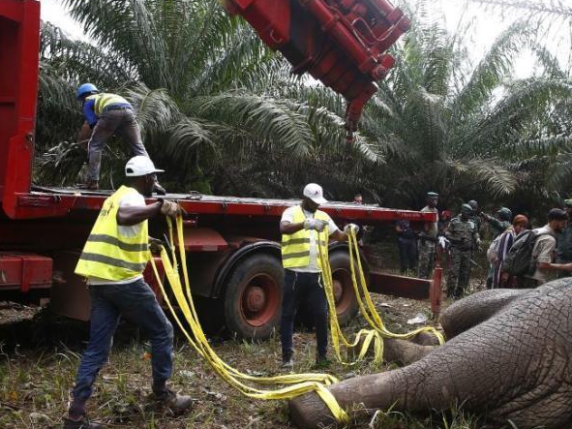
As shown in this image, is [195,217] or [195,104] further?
[195,104]

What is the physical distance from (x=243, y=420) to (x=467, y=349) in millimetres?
1552

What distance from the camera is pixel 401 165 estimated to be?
49.9 ft

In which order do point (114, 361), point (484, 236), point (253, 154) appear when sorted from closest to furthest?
point (114, 361) → point (253, 154) → point (484, 236)

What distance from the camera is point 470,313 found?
5532mm

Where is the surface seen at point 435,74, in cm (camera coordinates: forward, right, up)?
(1495, 321, 302)

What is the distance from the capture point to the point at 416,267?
1303 centimetres

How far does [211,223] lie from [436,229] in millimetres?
5440

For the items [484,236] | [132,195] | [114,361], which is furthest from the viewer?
[484,236]

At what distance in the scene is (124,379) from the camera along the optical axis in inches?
209

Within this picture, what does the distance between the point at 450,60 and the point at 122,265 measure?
1211 centimetres

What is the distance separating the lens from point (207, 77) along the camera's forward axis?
42.2ft

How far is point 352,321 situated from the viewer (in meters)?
8.42

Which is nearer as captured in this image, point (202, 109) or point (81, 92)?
point (81, 92)

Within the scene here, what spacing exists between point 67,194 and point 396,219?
4.42 meters

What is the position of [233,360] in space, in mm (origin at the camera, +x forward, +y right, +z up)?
(6460, -463, -1313)

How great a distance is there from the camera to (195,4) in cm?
1251

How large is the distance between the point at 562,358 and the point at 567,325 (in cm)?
22

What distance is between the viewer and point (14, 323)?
7425mm

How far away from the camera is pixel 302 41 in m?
6.68

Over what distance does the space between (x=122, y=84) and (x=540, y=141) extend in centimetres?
848

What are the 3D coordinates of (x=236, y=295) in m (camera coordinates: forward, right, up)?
(6.99, -0.48, -0.79)
